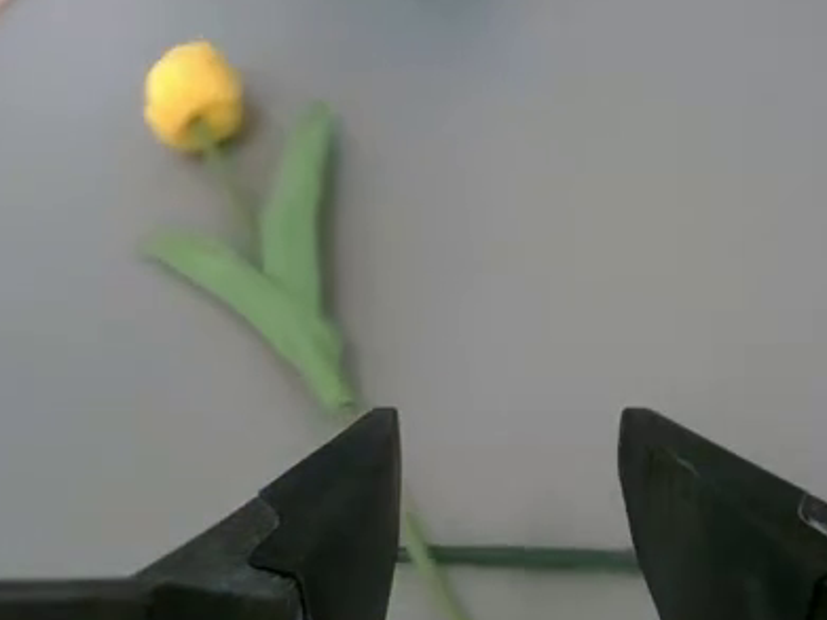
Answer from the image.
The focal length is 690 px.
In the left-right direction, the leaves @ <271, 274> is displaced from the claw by 6.3 cm to the left.
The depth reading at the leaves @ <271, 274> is 20.5 cm.
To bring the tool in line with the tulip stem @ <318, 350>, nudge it left.
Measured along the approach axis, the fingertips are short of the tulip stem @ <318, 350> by 8.0 cm.
